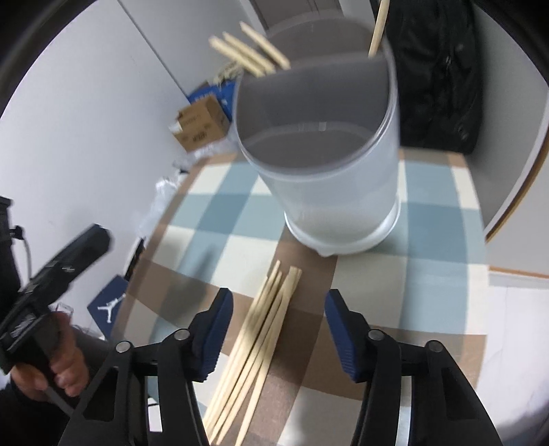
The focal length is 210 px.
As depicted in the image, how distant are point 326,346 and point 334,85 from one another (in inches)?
7.35

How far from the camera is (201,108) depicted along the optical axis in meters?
0.830

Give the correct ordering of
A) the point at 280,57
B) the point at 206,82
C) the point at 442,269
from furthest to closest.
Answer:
the point at 206,82
the point at 442,269
the point at 280,57

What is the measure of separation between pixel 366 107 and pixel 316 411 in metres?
0.220

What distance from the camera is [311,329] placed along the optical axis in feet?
0.519

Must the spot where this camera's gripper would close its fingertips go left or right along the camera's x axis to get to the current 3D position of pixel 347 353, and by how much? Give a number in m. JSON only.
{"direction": "right", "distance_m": 0.026}

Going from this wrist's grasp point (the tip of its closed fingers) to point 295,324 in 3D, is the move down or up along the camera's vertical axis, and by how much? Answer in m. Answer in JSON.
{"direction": "down", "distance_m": 0.035}

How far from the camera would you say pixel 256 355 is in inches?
6.27

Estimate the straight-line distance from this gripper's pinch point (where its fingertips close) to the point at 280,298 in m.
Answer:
0.054

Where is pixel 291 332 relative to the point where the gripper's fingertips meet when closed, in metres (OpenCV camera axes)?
(0.008, 0.042, 0.033)

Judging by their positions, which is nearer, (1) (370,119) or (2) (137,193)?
(1) (370,119)

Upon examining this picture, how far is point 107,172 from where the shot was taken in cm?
69.3

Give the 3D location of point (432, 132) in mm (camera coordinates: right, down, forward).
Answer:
(261, -181, 261)

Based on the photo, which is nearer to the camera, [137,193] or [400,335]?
[400,335]

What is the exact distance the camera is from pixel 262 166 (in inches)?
4.60

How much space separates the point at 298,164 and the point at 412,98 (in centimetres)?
31.6

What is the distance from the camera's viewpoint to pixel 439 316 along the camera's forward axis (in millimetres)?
123

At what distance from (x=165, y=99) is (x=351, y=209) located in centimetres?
127.8

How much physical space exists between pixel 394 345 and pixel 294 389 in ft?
0.362

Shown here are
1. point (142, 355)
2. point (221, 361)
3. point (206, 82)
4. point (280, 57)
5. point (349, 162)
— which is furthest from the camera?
point (206, 82)

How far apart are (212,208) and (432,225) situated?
0.861 feet

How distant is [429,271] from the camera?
0.144 metres

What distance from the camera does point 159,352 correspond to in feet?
0.199

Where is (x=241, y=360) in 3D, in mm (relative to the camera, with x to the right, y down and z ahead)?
(-34, 107, 160)

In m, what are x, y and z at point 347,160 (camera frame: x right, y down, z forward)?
(0.031, -0.036, 0.092)

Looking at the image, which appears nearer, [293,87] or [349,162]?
[349,162]

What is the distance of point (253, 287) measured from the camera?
0.197m
